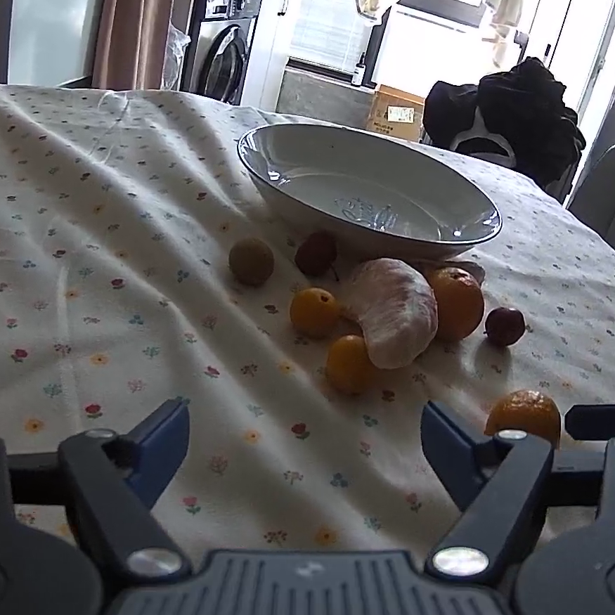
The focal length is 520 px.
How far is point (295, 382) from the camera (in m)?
0.231
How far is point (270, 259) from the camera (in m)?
0.291
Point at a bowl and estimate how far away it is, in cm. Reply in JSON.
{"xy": [374, 191], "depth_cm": 43.5}
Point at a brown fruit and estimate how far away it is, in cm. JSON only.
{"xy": [249, 258], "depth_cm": 28.5}
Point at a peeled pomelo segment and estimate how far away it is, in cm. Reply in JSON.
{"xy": [386, 296], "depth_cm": 24.8}
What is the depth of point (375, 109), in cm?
249.4
